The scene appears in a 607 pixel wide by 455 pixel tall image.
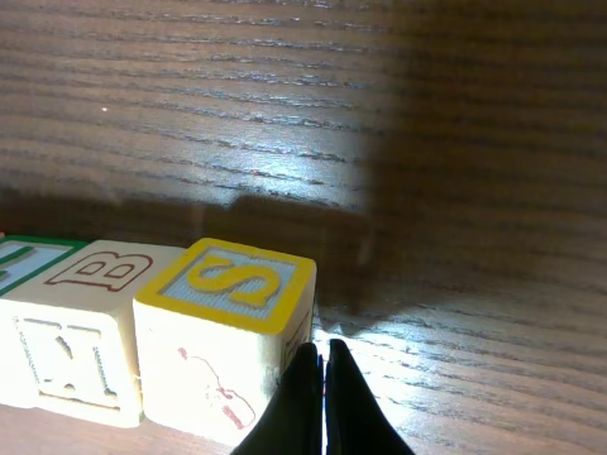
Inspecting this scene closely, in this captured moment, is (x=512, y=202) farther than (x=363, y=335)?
No

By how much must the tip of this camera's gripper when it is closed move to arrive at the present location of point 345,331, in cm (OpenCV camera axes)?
(0.8, -0.8, 0.8)

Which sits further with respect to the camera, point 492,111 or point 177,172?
point 177,172

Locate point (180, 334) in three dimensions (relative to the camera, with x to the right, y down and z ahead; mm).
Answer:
(-23, 20, 77)

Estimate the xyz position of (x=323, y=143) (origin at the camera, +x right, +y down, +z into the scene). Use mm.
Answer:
(4, -18, 86)

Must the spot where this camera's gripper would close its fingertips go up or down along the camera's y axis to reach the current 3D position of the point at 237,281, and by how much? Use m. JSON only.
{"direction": "up", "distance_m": 0.024}

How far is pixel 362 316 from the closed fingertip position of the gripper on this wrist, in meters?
0.018

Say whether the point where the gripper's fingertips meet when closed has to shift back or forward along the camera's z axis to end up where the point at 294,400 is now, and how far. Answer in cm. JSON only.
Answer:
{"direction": "back", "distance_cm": 2.9}

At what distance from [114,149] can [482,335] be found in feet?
0.321

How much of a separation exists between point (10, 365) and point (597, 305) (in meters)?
0.127

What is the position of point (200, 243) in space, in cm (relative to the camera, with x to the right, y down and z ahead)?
(-2.4, 0.4, 9.7)

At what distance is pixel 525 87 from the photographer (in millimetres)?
73

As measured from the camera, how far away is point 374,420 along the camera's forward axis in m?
0.060

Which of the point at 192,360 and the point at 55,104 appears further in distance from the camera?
the point at 55,104

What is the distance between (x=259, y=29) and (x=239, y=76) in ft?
0.033

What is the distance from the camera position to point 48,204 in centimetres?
11.2

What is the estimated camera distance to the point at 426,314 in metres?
0.095

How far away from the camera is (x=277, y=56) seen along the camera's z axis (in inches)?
3.23

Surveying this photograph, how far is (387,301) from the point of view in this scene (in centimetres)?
9.7

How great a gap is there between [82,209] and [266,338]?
0.225 feet

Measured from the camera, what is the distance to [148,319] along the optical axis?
0.078m

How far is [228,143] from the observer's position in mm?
92

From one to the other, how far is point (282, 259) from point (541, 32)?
0.214ft

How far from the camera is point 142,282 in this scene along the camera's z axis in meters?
0.089

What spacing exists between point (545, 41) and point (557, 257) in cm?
4.2
